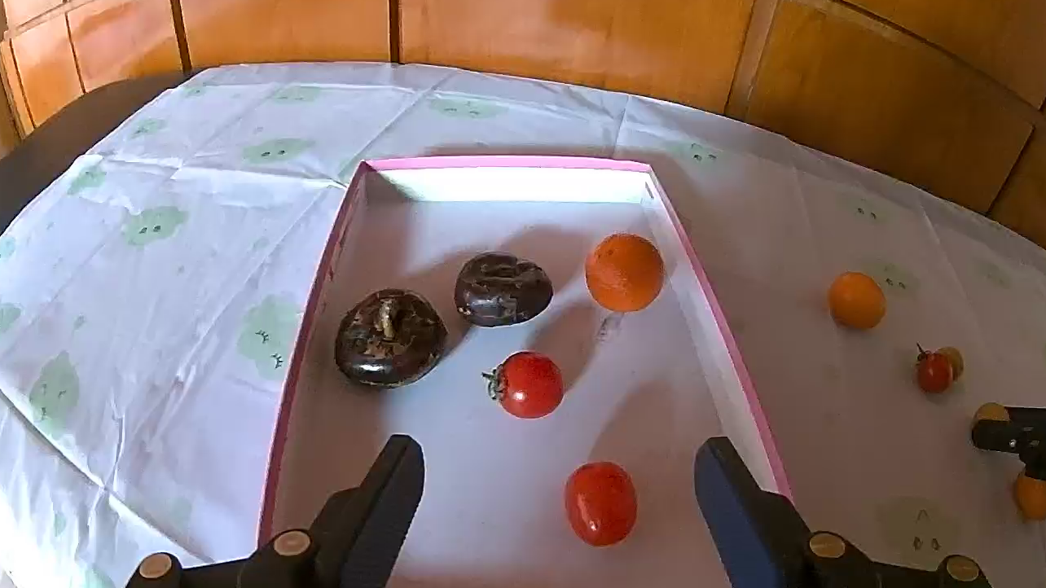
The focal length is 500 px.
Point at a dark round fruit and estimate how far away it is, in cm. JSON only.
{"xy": [391, 339], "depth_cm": 19.8}
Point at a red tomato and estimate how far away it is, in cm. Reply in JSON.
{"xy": [599, 489], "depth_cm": 16.6}
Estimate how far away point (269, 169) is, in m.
0.32
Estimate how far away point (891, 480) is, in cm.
20.7
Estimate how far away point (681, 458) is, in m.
0.20
